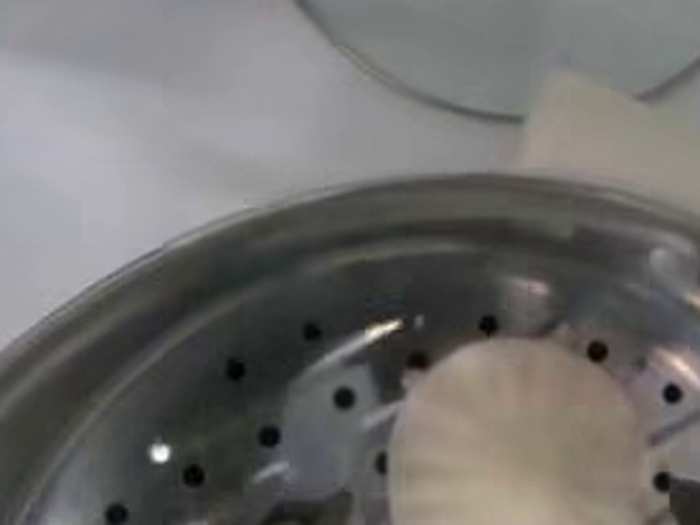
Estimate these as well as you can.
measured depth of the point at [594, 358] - 0.26 m.
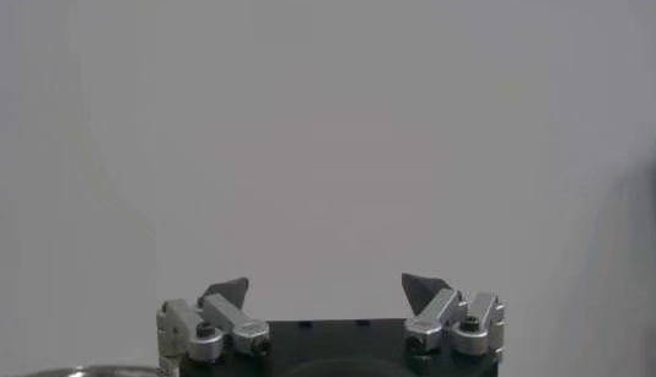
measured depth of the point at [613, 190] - 0.60 m.
